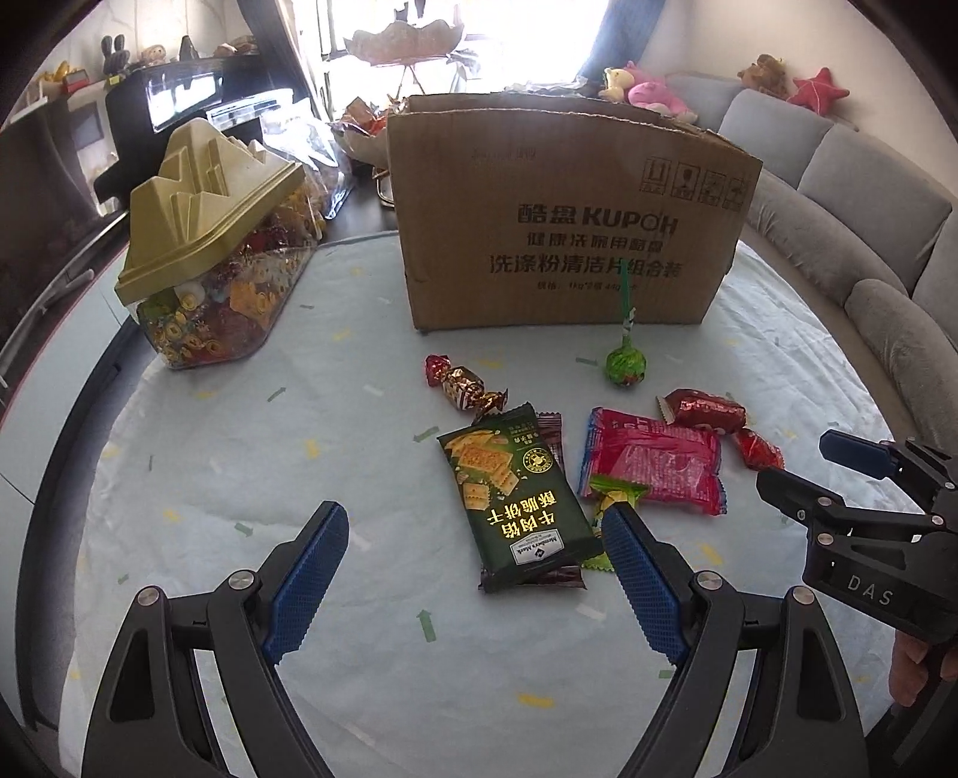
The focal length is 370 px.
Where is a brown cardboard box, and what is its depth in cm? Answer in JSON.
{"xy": [569, 216], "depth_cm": 18.4}
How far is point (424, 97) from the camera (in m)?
0.22
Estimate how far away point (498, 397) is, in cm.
19.6
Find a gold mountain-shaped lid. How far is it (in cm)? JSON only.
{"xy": [216, 252], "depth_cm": 18.1}
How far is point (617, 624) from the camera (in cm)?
13.4
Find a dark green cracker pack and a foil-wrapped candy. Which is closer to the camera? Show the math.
Dark green cracker pack: pixel (518, 491), depth ≈ 15.7 cm
Foil-wrapped candy: pixel (461, 383), depth ≈ 19.9 cm
Comparison: 15.7 < 19.9
Closer to the camera: dark green cracker pack
